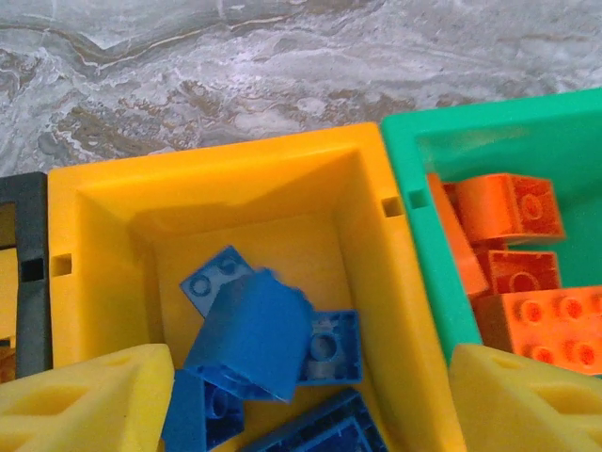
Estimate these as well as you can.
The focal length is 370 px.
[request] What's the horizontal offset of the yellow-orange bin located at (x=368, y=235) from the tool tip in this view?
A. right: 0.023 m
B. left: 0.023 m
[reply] A
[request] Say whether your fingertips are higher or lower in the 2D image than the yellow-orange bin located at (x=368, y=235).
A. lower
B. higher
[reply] A
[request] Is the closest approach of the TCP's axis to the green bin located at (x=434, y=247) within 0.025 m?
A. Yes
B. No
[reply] B
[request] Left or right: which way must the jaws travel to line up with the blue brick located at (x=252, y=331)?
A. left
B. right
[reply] A
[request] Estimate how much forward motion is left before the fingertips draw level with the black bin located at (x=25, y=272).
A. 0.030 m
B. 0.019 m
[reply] A
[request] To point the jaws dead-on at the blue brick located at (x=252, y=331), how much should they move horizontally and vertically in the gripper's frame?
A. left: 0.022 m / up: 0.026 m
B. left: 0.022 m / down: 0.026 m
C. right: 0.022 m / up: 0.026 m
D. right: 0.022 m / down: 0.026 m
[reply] B
